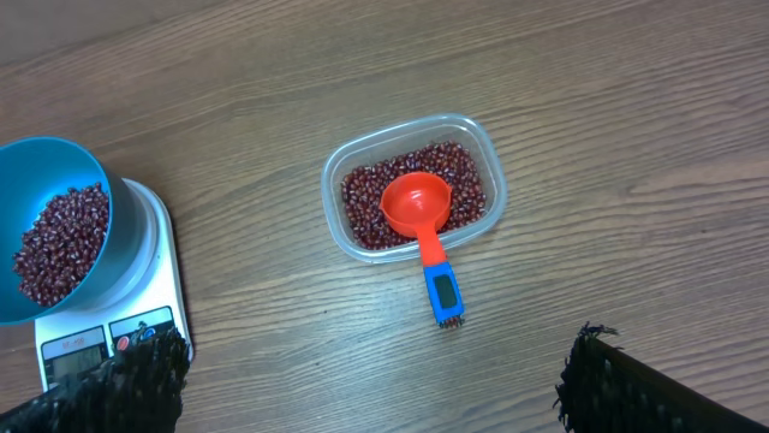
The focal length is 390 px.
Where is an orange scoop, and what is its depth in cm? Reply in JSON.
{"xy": [415, 205], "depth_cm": 38.1}
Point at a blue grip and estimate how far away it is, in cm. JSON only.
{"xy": [445, 294], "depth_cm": 29.6}
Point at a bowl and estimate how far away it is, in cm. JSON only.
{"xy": [46, 164], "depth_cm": 38.6}
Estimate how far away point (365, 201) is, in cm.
38.8
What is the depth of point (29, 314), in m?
0.351
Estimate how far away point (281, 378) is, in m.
0.387
